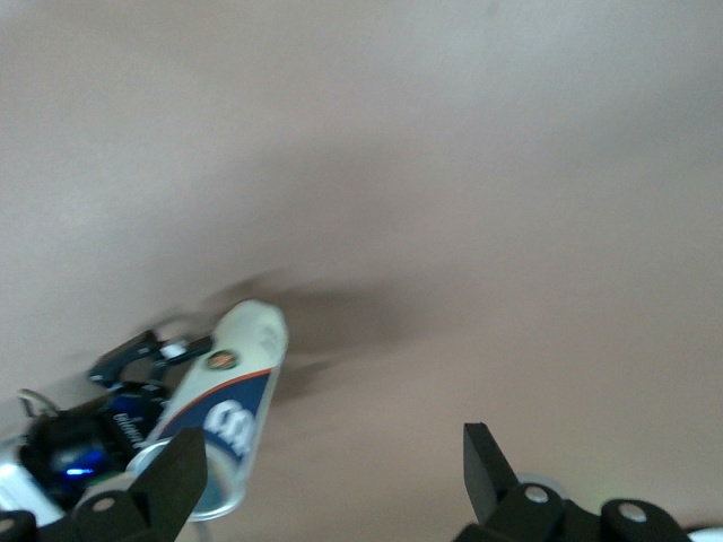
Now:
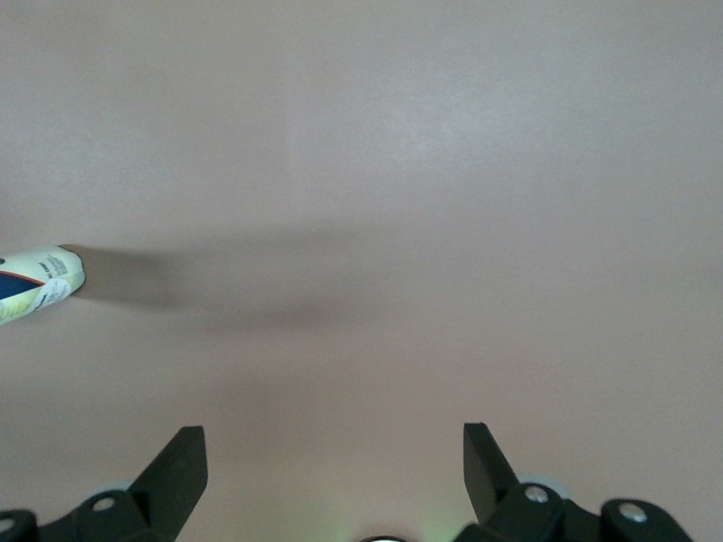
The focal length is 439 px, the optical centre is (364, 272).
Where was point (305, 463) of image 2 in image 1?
[586, 466]
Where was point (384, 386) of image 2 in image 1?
[682, 359]
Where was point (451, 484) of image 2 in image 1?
out of view
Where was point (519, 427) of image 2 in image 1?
out of view
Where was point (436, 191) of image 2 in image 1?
out of view
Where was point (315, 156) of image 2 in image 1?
[555, 84]
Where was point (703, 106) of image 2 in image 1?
out of view
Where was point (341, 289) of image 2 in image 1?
[613, 255]
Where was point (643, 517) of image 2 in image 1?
on the gripper
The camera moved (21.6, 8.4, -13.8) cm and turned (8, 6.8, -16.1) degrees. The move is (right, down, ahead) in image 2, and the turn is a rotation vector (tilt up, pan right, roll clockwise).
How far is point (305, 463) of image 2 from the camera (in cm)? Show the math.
In image 1: (586, 466)
Lens distortion: small
Corrected for the turn = (586, 466) rotated by (-8, -6.8, 16.1) degrees = (468, 584)
Disparity in x = 468 − 305 = 163 px
Pixels from centre = 468 − 364 = 104 px
Depth = (focal length × move right − pixels from centre × move ahead) ÷ disparity = (439 × 21.6 − 104 × (-13.8)) ÷ 163 = (9482.4 − (-1435.2)) ÷ 163 = 10917.6 ÷ 163 = 67.0 cm
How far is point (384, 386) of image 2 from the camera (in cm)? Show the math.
In image 1: (682, 359)
Lens distortion: small
Corrected for the turn = (682, 359) rotated by (-8, -6.8, 16.1) degrees = (579, 493)
Disparity in x = 579 − 384 = 195 px
Pixels from centre = 579 − 364 = 215 px
Depth = (focal length × move right − pixels from centre × move ahead) ÷ disparity = (439 × 21.6 − 215 × (-13.8)) ÷ 195 = (9482.4 − (-2967)) ÷ 195 = 12449.4 ÷ 195 = 63.8 cm
